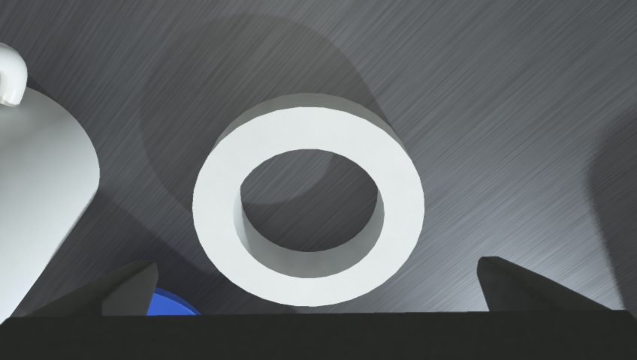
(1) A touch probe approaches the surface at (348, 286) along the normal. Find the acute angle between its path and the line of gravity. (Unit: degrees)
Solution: 0 deg
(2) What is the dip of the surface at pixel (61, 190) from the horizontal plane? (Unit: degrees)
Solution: 85 deg
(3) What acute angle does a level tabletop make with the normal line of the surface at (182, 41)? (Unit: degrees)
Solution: 90 deg
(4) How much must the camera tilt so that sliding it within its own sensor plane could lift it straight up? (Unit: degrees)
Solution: 64 deg
